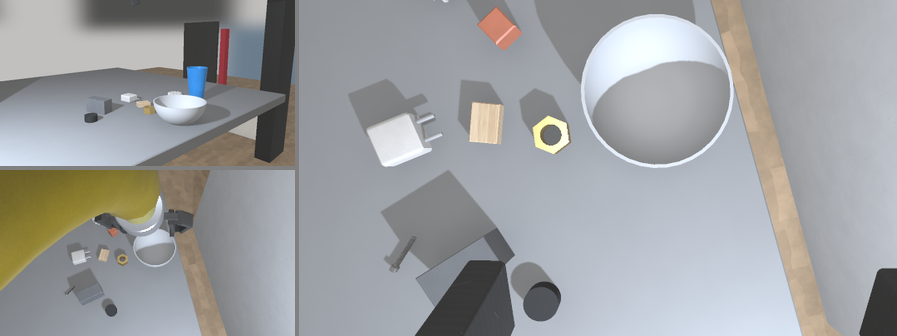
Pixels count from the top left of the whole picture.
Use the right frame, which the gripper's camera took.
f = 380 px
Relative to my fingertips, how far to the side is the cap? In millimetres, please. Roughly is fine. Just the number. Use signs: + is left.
+114

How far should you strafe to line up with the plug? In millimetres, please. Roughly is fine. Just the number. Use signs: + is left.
+241

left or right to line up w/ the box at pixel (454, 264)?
left

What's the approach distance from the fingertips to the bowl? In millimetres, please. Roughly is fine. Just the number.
305

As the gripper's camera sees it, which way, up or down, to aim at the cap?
down

